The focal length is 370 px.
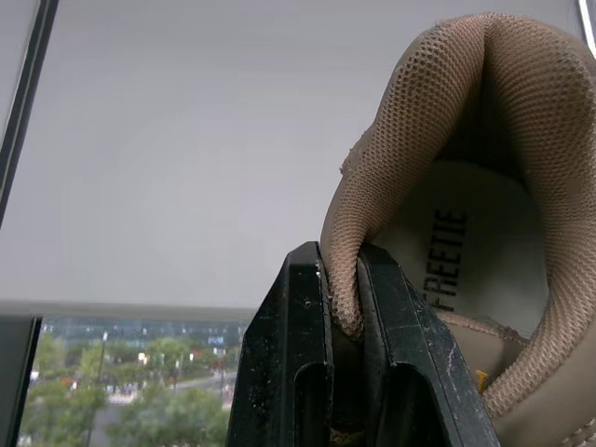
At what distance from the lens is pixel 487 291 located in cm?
10.6

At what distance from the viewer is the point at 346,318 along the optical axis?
7.3cm

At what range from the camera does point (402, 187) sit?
0.269 ft

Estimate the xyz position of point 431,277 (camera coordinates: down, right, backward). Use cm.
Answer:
(1.6, 3.9, -11.0)

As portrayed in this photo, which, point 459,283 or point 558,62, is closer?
point 558,62

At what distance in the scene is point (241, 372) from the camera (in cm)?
6.1

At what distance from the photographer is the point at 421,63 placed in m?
0.07

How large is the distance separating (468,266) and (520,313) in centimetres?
1.8

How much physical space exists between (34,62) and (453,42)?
3.310 ft

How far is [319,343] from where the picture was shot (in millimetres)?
62

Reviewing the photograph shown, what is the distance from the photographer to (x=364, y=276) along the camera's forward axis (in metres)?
0.08

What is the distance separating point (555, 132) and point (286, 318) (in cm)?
6.3

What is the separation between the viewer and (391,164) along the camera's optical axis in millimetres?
79

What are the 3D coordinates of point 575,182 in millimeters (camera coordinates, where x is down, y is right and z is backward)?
(-8, 56, -74)

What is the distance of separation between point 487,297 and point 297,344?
70mm

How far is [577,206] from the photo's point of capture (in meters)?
0.08

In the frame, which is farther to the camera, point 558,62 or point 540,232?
point 540,232

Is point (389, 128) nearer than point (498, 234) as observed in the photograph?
Yes

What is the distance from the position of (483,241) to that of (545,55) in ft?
0.18

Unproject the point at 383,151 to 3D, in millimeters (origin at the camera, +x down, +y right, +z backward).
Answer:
(-15, 18, -78)

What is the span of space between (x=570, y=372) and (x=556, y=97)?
5.2 centimetres
